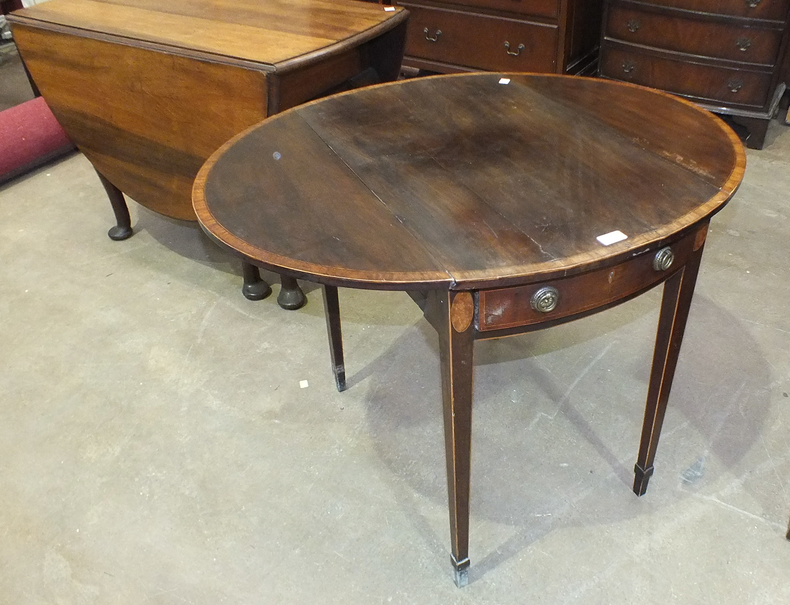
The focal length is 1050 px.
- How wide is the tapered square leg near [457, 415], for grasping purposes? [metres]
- 0.05 metres
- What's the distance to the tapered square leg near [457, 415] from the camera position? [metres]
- 2.08 metres
